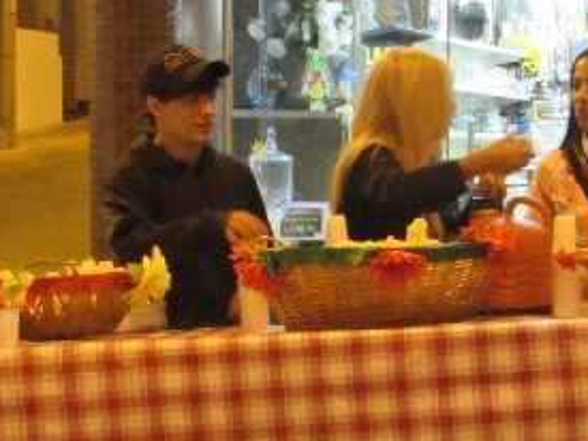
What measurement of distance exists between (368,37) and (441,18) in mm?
407

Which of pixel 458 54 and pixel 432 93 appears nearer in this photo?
pixel 432 93

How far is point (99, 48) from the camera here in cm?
748

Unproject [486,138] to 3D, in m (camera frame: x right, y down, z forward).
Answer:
(0.92, -0.39, 9.46)

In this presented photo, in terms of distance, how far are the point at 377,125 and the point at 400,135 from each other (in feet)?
0.24

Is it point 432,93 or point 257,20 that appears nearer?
point 432,93

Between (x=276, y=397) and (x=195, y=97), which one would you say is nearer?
(x=276, y=397)

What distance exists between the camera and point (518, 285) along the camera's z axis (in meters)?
5.07

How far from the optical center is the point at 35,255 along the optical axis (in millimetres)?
17510

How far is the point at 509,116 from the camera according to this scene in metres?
9.56

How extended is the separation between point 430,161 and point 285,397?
122 centimetres

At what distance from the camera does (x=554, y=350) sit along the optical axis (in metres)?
4.65

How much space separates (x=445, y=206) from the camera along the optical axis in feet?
18.2

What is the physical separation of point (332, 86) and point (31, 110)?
61.4 feet

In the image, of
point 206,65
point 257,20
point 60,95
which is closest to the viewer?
point 206,65

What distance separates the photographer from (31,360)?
4.69 metres

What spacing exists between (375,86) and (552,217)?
0.67m

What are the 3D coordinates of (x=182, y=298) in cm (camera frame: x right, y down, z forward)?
(-31, 22, 551)

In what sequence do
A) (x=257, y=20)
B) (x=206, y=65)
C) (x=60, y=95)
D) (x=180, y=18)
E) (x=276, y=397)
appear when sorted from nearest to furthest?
1. (x=276, y=397)
2. (x=206, y=65)
3. (x=180, y=18)
4. (x=257, y=20)
5. (x=60, y=95)

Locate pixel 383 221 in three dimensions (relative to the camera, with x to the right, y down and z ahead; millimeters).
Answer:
(249, 3, 5480)

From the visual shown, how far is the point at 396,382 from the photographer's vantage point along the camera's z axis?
184 inches

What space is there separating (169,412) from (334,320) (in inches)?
17.8

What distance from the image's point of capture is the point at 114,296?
497 cm
